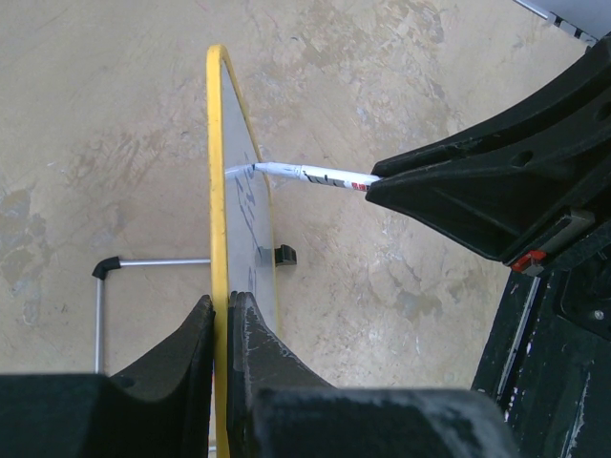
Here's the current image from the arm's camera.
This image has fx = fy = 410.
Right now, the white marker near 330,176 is 12.3 cm from the gripper tips.
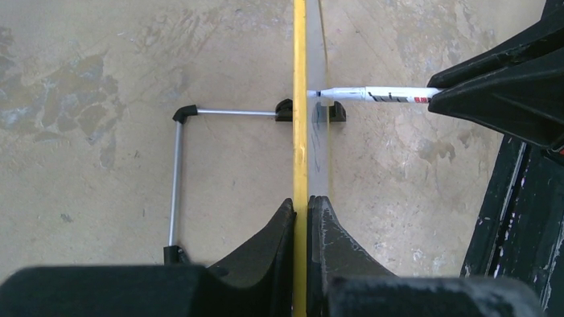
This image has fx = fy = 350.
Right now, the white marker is 9.9 cm from the gripper tips.
